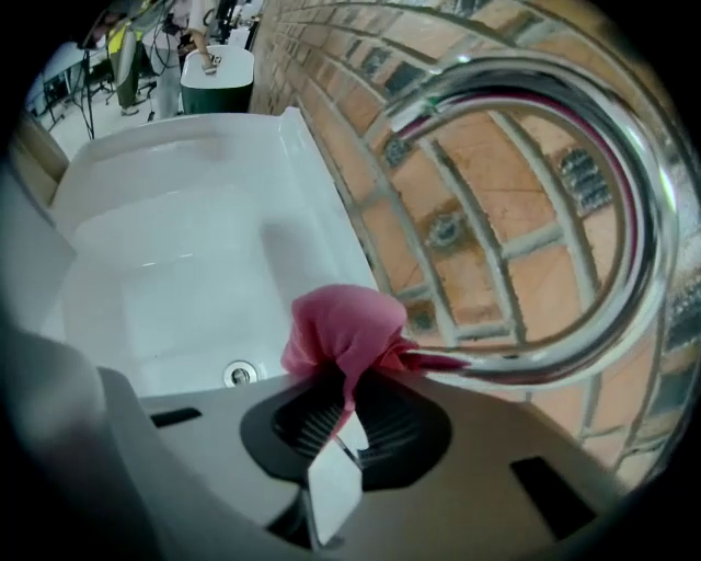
> distance from the spot at [254, 245] to the pink cloth seen at [340, 335]?
[1] 13.2 cm [2] 19.0 cm
[2]
> How much distance separates the camera from the pink cloth seen at [340, 335]?
[1] 40.2 cm [2] 10.2 cm [3] 20.3 cm
[2]
> Where along the depth axis is the spot at [244, 304], counting from the camera?
[1] 19.6 cm [2] 41.7 cm
[1]
> Quick sanity check: the spot at [264, 261] more than 9 cm out from the camera?
[1] Yes [2] No
[1]
> Would you say the spot at [254, 245] sits under 48 cm away from the camera?
[1] No [2] Yes
[2]
